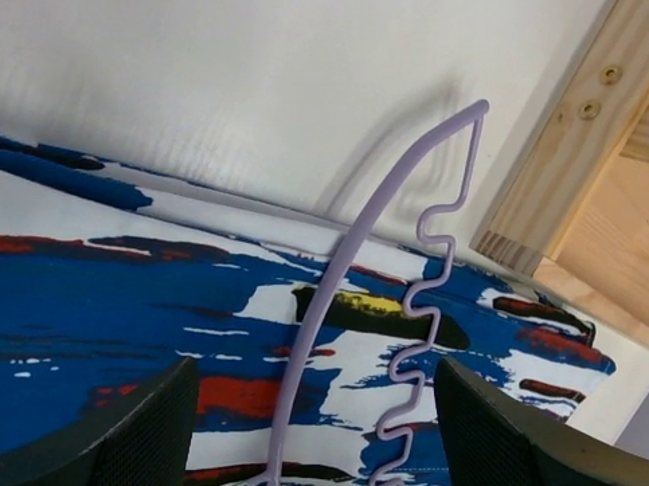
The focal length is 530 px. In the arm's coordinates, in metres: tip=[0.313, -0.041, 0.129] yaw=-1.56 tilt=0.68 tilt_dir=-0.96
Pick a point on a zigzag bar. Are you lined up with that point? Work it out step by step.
Zigzag bar: at (417, 376)
Spot straight below the gripper: (189, 253)
Gap right in the image ≈ 0.145 m
Gap up in the image ≈ -0.128 m
Image right, in the arm's axes = (cos(yaw), sin(yaw)) = (cos(-1.56), sin(-1.56)) = (0.011, -1.000)
Image up, in the arm's axes = (-sin(yaw), cos(yaw)) = (1.000, 0.011)
Move = gap right × image right + gap up × image up = 0.145 × (0.011, -1.000) + (-0.128) × (1.000, 0.011) = (-0.126, -0.146) m
Target = tip + move = (0.313, -0.041) + (-0.126, -0.146) = (0.187, -0.187) m
Length of the move = √((-0.126)² + (-0.146)²) = 0.193 m
Lined up (within 0.02 m)? 0.193 ≥ 0.02, so no
